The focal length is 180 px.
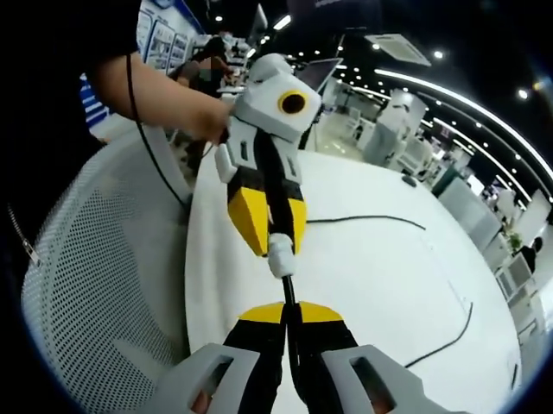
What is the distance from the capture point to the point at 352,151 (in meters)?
3.795

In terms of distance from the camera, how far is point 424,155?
223.5cm

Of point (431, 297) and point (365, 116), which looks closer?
point (431, 297)

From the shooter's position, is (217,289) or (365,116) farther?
(365,116)

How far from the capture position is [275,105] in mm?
151

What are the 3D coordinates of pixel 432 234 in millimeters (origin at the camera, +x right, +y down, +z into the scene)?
(508, 69, 473)

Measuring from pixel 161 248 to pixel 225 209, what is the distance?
0.144 m

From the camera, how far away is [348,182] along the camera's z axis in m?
0.551

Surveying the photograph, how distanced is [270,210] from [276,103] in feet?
0.334

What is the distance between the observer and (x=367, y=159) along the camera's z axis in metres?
3.451

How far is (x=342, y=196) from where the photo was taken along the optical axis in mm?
470

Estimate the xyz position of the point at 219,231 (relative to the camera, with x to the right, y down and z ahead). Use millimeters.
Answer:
(-103, 28, 280)

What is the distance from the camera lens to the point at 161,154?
0.238 m

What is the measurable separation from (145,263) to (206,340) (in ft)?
0.371

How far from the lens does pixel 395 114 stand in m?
2.584

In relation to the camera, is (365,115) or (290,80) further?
(365,115)

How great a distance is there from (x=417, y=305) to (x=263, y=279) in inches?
11.76

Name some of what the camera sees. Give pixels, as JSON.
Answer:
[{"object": "black cable", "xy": [289, 303]}, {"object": "white mesh", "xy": [95, 258]}]
